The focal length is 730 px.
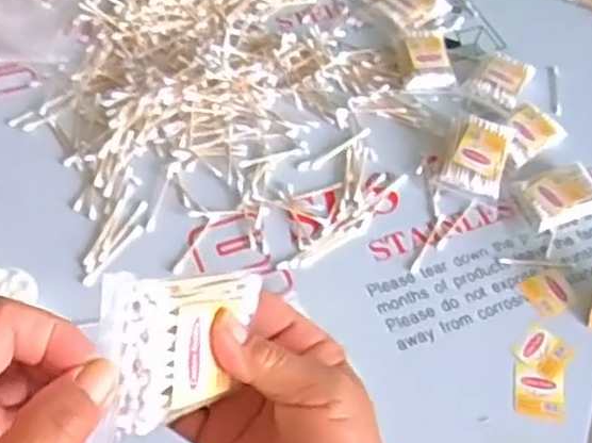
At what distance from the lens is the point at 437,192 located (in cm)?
69.3

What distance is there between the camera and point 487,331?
61.3 centimetres

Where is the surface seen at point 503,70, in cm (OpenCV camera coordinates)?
(21.5, -15.6, 75.8)

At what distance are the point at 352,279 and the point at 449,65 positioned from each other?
27.3 centimetres

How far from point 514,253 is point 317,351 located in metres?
0.38

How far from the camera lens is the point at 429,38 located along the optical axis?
2.587ft

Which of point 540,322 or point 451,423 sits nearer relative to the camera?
point 451,423

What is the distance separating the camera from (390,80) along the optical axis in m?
0.77

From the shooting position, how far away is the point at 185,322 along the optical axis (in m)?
0.28

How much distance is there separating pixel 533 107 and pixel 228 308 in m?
0.53

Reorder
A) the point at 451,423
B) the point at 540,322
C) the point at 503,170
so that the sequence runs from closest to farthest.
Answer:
the point at 451,423, the point at 540,322, the point at 503,170

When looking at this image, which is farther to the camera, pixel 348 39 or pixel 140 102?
pixel 348 39

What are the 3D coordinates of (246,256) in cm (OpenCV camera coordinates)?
(-4.3, 3.1, 64.5)

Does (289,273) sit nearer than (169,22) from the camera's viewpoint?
Yes

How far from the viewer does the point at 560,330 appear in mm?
617

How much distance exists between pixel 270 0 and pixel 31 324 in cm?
65.4

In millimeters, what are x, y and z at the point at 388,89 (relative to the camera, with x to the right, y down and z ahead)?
(95, -135, 759)

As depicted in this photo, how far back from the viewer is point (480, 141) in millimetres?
694

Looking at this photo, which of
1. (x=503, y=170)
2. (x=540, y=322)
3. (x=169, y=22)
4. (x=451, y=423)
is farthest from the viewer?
(x=169, y=22)

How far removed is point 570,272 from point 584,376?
0.10 meters

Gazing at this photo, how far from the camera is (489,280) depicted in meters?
0.64

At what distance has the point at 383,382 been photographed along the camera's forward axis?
1.898ft

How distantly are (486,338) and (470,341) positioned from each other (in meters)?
0.01
